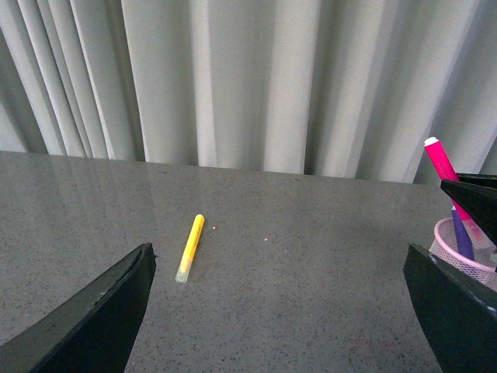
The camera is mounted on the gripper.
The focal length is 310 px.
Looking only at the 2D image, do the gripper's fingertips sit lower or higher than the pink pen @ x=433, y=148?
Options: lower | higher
lower
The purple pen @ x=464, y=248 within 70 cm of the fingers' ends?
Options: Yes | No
Yes
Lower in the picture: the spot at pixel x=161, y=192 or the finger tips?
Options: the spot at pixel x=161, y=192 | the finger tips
the finger tips
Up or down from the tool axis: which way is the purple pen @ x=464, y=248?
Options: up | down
down
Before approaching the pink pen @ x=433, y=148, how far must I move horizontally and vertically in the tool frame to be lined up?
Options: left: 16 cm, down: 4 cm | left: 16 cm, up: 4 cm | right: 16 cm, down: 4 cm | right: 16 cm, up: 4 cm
right: 16 cm, down: 4 cm
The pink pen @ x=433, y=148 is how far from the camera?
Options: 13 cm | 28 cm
28 cm
